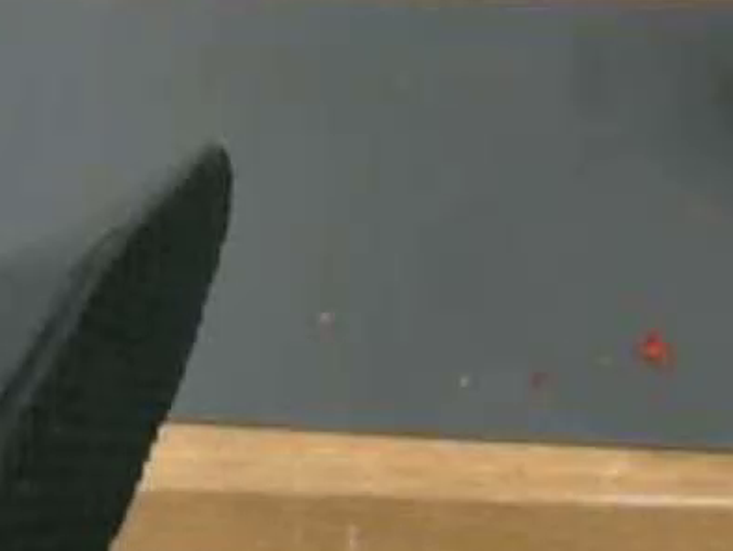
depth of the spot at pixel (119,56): 21.4 in
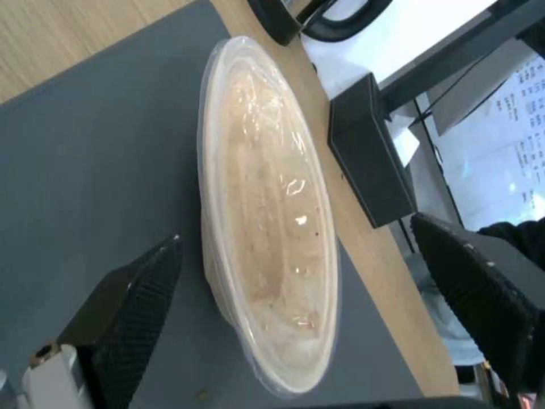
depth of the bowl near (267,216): 9.5 in
